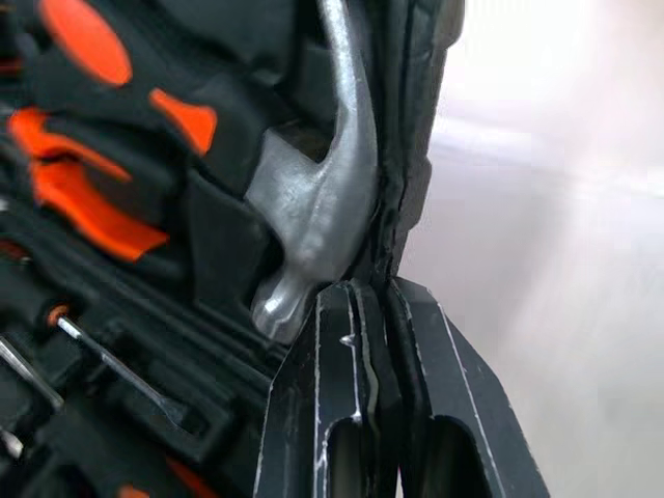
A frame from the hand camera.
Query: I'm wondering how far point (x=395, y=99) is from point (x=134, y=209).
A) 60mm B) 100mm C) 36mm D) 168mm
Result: B
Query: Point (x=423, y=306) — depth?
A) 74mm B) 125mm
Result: A
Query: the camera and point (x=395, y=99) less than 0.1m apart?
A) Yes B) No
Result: A
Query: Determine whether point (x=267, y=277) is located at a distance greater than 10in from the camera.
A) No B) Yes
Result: A
